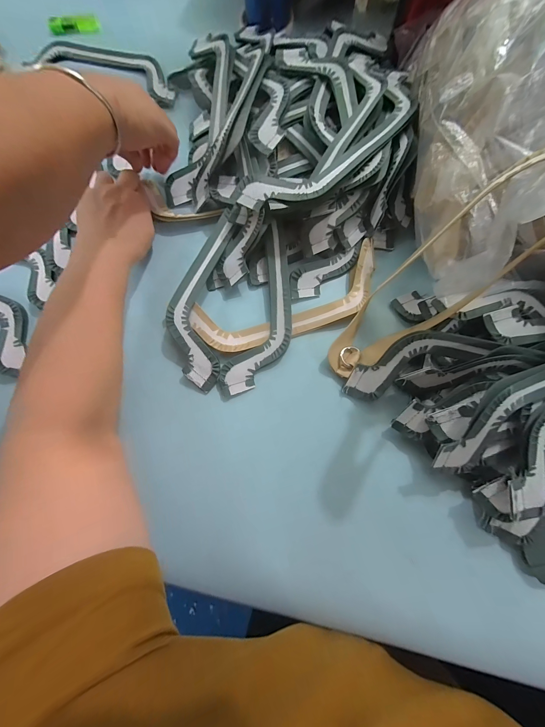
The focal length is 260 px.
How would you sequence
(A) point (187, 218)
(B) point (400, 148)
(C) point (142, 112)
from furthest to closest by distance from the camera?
(A) point (187, 218) > (B) point (400, 148) > (C) point (142, 112)

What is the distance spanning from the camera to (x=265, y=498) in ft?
0.864

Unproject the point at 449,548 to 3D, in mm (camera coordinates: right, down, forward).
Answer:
(177, 186, 257)

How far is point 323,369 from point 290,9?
22.57 inches

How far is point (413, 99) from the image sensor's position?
0.293 metres

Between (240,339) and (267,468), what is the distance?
0.146 meters

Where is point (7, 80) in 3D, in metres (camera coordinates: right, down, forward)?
(-0.143, -0.153, 0.139)

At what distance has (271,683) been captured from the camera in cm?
16.3

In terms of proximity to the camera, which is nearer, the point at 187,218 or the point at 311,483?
the point at 311,483

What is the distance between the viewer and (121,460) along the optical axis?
0.705ft

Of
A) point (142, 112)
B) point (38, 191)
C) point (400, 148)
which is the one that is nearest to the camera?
point (38, 191)

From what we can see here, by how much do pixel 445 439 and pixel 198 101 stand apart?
21.66 inches

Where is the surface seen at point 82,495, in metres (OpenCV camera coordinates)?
(-0.133, 0.092, 0.179)

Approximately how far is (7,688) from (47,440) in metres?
0.117

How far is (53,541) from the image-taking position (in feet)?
0.525

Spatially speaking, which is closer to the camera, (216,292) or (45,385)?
(45,385)

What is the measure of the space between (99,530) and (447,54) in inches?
19.86

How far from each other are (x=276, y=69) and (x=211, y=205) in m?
0.181

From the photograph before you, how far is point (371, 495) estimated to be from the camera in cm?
26.6

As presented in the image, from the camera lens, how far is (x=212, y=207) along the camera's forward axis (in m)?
0.348

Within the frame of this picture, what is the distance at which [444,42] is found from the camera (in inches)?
10.07

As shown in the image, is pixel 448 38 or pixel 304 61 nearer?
pixel 448 38

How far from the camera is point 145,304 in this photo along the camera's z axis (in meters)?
0.319
